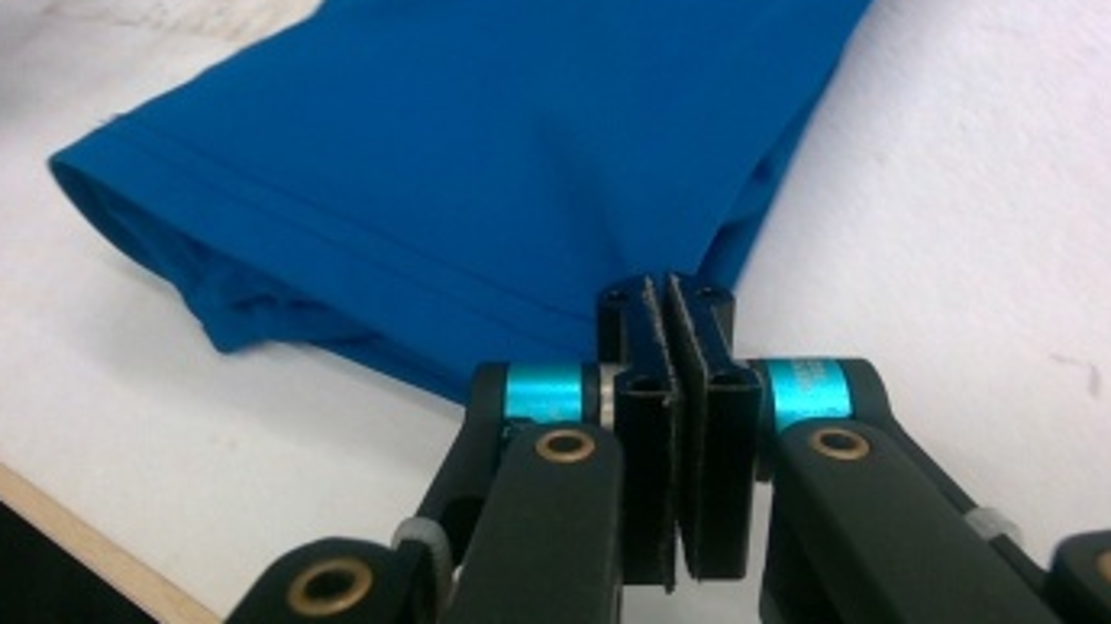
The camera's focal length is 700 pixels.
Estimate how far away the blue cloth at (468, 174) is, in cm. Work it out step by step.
Actual span ≈ 15.5 cm
Edge pixels: (56, 174), (779, 174)
Apparent span = 779 - 56 = 723 px
Depth = focal length · actual span / apparent span = 700 · 15.5 / 723 = 15.0 cm
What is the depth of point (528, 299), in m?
0.13
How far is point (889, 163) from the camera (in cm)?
14.5
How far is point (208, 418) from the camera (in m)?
0.16
